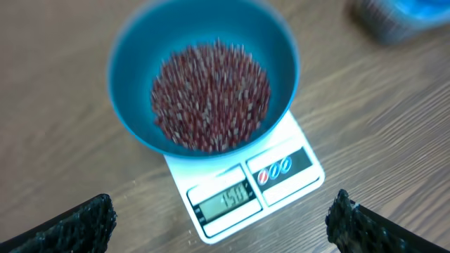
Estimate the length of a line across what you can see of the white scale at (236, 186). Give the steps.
Physical size ≈ 15.4 cm
Opposite edges: (184, 202), (308, 143)
Size in pixels = sqrt((308 - 184)^2 + (202 - 143)^2) = 137 px
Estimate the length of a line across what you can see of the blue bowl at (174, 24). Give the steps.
Physical size ≈ 16.6 cm
Opposite edges: (107, 79), (299, 79)
Size in pixels = 299 - 107 = 192 px
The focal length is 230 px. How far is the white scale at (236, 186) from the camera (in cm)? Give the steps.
Distance from the camera = focal length * physical size / size in pixels = 230 * 15.4 / 137 = 25.9 cm
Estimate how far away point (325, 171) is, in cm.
27.0
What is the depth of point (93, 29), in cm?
34.4
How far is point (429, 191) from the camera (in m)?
0.260
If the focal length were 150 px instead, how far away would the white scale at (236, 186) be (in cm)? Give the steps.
Distance from the camera = focal length * physical size / size in pixels = 150 * 15.4 / 137 = 16.9 cm
